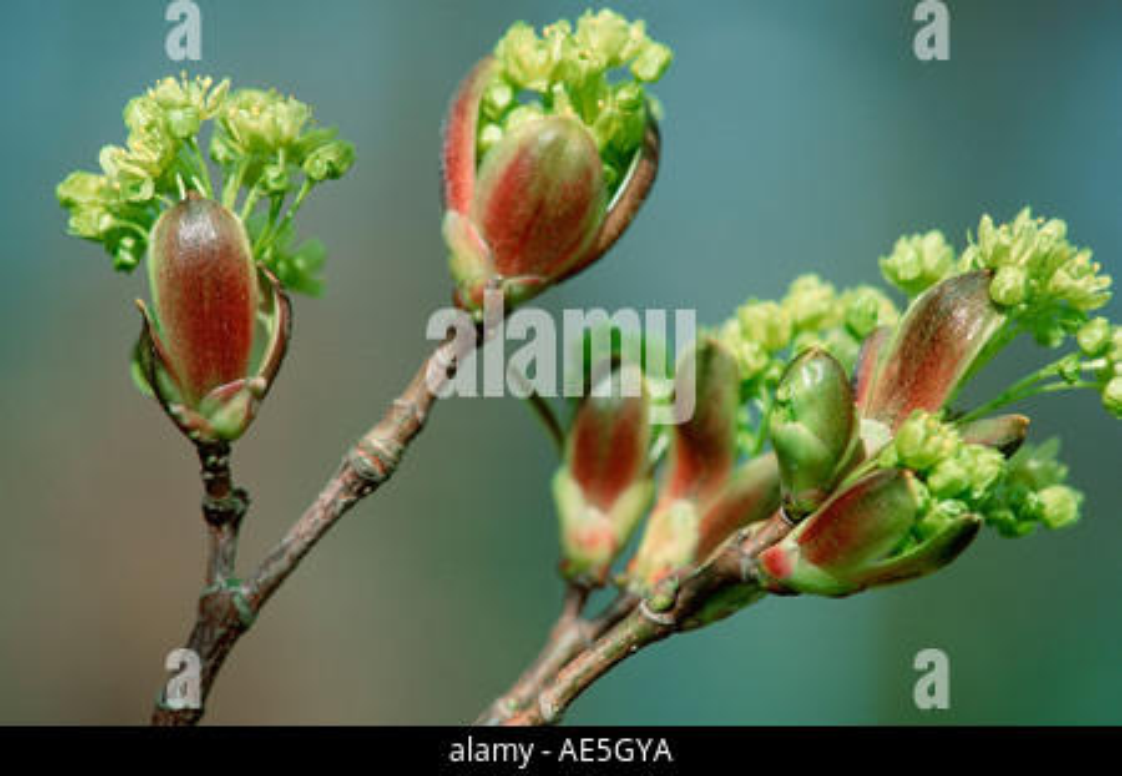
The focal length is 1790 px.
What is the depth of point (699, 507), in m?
0.13
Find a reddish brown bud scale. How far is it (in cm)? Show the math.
Pixel: (203, 293)
Edge pixels: (193, 193), (210, 390)
Size in pixels = √((210 − 193)² + (390 − 193)²) = 198 px
Physical size ≈ 1.2 cm
Depth = focal length × physical size / size in pixels = 1790 × 1.2 / 198 = 10.8 cm
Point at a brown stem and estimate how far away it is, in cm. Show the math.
Pixel: (327, 507)
Edge pixels: (153, 722), (477, 328)
Size in pixels = √((477 − 153)² + (722 − 328)²) = 510 px
Physical size ≈ 3.3 cm
Depth = focal length × physical size / size in pixels = 1790 × 3.3 / 510 = 11.6 cm
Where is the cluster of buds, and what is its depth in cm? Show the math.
Pixel: (547, 155)
Edge pixels: (472, 313), (617, 16)
Size in pixels = √((617 − 472)² + (313 − 16)²) = 331 px
Physical size ≈ 2.1 cm
Depth = focal length × physical size / size in pixels = 1790 × 2.1 / 331 = 11.4 cm
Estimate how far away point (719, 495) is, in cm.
12.8
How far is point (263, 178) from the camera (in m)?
0.11
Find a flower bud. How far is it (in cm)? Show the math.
Pixel: (691, 465)
Edge pixels: (649, 587), (724, 345)
Size in pixels = √((724 − 649)² + (587 − 345)²) = 253 px
Physical size ≈ 1.8 cm
Depth = focal length × physical size / size in pixels = 1790 × 1.8 / 253 = 12.7 cm
